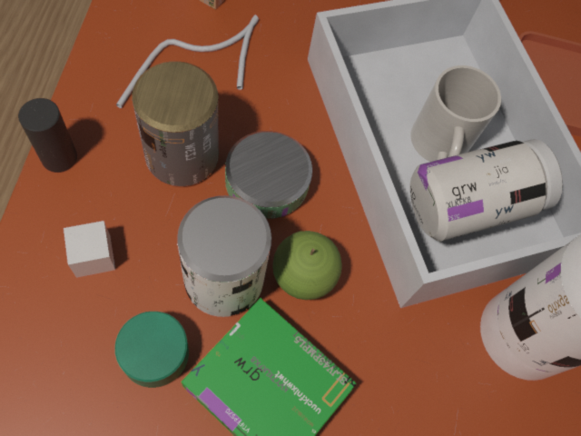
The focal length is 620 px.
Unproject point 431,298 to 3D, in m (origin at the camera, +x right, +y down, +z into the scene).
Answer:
(0.135, 0.077, 0.597)

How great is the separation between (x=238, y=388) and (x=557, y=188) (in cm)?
33.0

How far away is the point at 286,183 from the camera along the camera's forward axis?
59.8cm

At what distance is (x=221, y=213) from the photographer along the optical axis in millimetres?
496

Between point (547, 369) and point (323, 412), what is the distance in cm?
19.7

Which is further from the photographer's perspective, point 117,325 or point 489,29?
point 489,29

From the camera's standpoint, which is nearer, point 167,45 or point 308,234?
point 308,234

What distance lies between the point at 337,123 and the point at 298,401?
0.945 feet

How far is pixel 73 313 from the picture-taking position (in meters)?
0.561

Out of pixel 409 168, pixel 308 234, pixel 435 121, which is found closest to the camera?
pixel 308 234

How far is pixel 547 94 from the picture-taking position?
624mm

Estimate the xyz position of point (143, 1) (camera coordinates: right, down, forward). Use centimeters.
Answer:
(-16.8, -24.9, 71.4)

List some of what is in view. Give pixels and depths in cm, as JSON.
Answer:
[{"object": "can", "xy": [178, 122], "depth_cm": 52.6}, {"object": "box", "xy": [268, 379], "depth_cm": 53.0}, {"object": "cylinder", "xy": [48, 134], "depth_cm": 55.5}]

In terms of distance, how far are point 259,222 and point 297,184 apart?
11.3 cm

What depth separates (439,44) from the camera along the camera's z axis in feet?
2.394

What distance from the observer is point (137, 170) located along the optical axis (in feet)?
2.054

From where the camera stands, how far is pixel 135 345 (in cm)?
52.2

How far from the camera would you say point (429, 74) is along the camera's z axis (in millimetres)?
710
